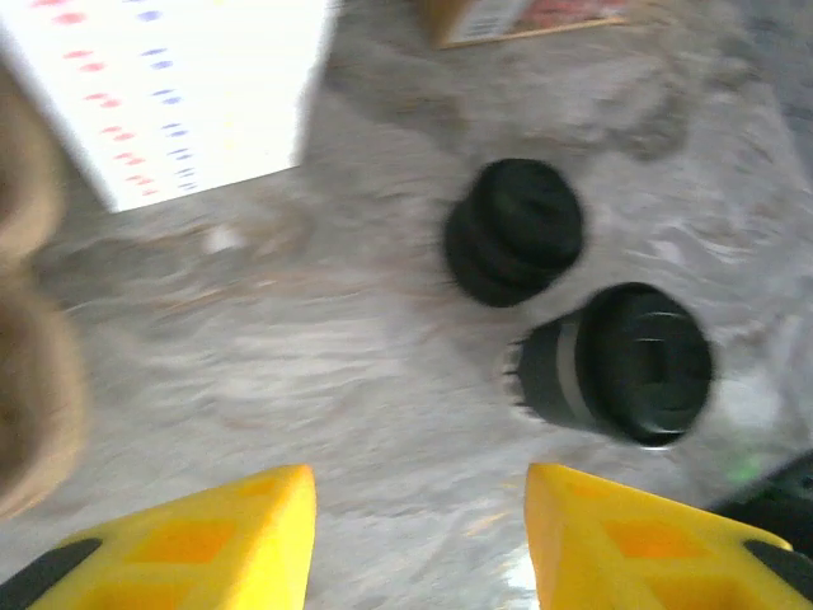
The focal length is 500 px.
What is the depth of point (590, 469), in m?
0.37
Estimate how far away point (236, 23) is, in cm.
18.2
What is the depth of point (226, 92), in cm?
21.4
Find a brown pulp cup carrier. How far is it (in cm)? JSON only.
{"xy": [41, 369], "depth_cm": 20.7}
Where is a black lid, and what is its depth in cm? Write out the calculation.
Pixel: (648, 350)
Edge pixels: (631, 285), (666, 443)
Span in pixels = √((666 − 631)² + (443 − 285)²) = 162 px
Real span ≈ 8.2 cm
Depth = focal length × real span / span in pixels = 500 × 8.2 / 162 = 25.3 cm
